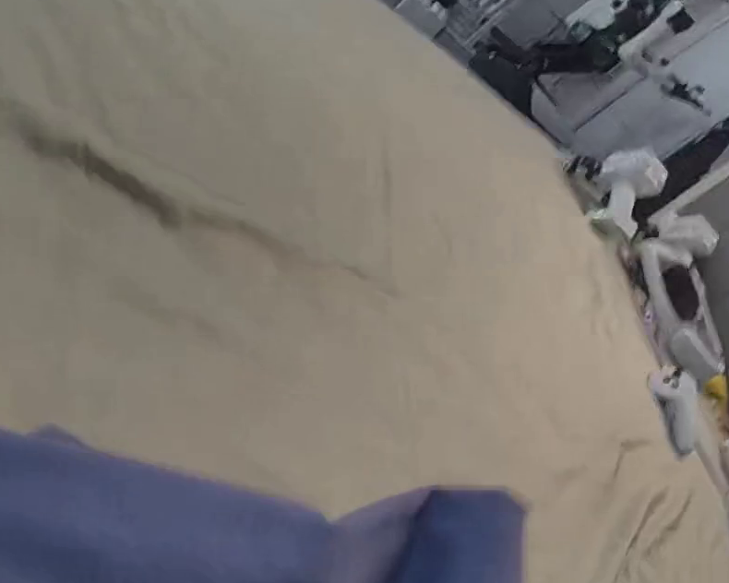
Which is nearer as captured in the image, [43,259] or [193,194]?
[43,259]

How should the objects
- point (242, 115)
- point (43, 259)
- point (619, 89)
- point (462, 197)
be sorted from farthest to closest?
point (619, 89)
point (462, 197)
point (242, 115)
point (43, 259)

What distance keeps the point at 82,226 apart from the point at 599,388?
18.76 inches

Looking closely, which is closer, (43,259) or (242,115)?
(43,259)

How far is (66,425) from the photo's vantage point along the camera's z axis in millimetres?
170

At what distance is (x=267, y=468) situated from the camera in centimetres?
21.1

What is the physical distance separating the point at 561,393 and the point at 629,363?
24.1 cm

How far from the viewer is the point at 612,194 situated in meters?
0.944

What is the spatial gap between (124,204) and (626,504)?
0.437 meters

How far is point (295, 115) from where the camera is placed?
412mm

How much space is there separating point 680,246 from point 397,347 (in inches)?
38.06

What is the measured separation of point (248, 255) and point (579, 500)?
11.35 inches

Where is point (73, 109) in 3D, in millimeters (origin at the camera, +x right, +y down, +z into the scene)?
(-164, -106, 261)

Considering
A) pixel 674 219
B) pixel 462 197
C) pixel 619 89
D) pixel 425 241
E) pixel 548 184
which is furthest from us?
pixel 619 89

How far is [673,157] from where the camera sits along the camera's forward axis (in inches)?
98.82

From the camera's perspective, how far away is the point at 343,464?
237 millimetres

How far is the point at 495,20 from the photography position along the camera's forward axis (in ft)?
11.779

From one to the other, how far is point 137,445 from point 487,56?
2.824 metres

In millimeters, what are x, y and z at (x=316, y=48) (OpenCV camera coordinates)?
(-61, -260, 533)

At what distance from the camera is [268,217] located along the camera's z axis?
0.315m

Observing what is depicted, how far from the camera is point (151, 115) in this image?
300mm

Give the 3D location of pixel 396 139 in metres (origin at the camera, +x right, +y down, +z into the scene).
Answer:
(0.027, -0.152, 0.515)
